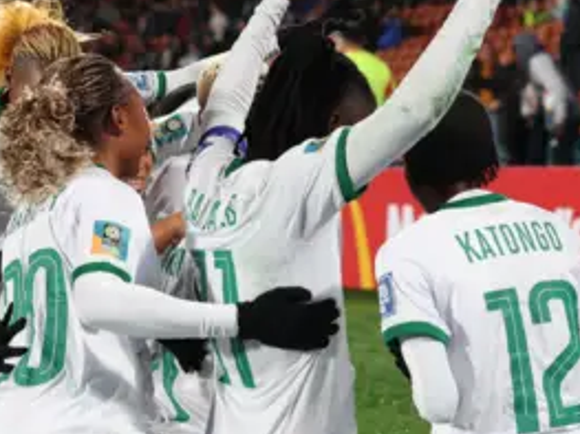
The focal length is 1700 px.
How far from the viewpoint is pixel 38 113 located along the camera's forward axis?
3478 mm

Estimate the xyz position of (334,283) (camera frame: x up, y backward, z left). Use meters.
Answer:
(-0.13, -3.40, -0.09)

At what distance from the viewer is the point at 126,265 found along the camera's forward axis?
3.31 m

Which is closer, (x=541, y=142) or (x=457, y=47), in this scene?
(x=457, y=47)

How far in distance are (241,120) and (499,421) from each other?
2.92 ft

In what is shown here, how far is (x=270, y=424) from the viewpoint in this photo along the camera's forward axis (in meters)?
3.30

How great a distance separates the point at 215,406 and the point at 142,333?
0.27 metres

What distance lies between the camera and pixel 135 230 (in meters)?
3.36

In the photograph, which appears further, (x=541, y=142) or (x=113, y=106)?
(x=541, y=142)

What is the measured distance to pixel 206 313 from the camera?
3227 millimetres

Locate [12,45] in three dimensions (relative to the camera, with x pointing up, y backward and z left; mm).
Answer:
(502, -4956, 811)

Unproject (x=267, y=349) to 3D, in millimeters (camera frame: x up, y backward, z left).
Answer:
(-256, -3296, 43)

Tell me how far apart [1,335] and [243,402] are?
53 cm

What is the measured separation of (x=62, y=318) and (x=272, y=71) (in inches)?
25.9

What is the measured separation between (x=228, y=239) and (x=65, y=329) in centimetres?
40

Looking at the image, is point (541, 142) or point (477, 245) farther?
point (541, 142)

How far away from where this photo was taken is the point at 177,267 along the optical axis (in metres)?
3.78

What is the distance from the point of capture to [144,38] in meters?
27.8

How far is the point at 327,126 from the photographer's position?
3.42m

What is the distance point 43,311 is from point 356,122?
2.43 ft

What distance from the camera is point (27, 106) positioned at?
138 inches
